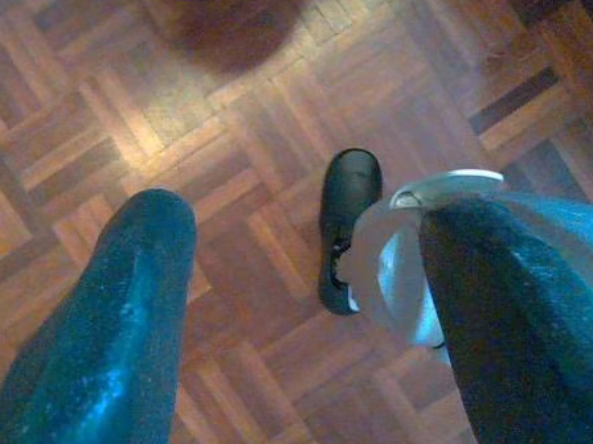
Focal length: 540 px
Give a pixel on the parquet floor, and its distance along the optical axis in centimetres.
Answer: (17, 127), 63.3 cm
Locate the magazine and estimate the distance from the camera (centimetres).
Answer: I don't see a magazine.
